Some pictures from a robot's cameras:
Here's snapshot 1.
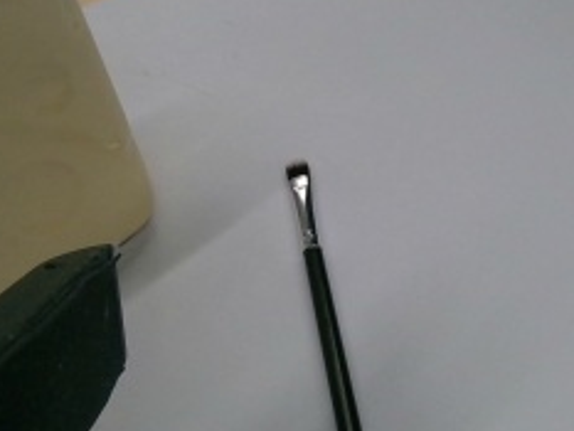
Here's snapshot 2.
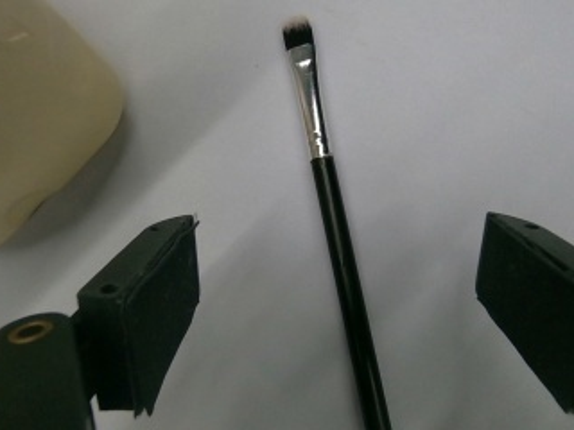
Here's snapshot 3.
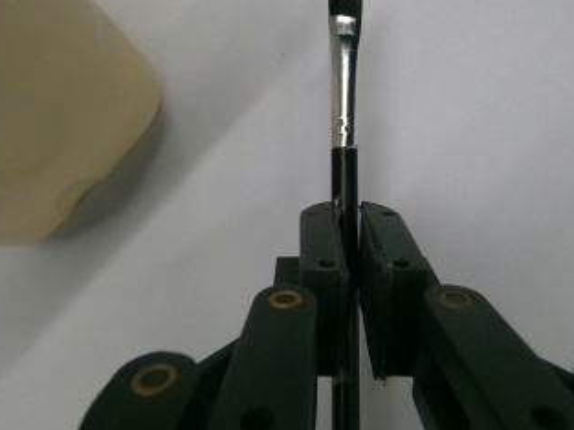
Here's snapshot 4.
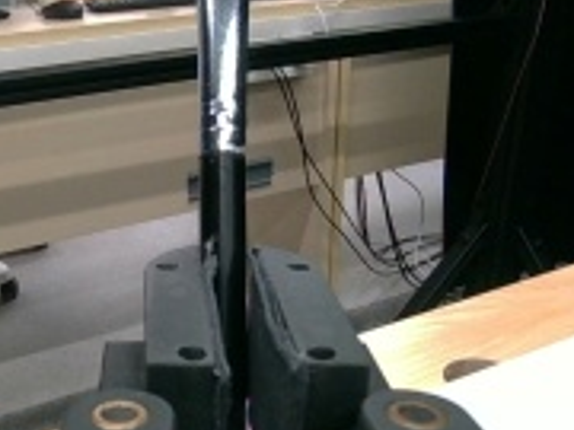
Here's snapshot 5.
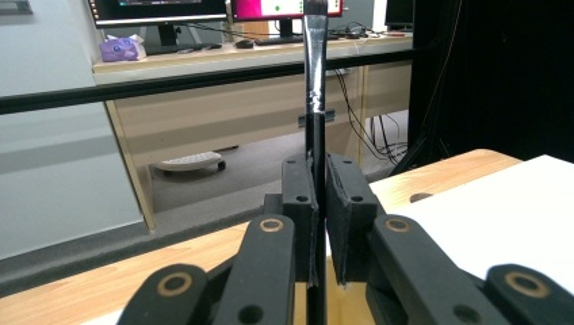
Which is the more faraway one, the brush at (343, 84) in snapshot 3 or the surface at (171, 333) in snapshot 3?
the surface at (171, 333) in snapshot 3
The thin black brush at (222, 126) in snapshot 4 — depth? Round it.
roughly 4 in
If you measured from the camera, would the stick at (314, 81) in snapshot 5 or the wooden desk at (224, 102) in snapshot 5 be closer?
the stick
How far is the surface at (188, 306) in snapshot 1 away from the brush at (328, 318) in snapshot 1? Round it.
roughly 2 in
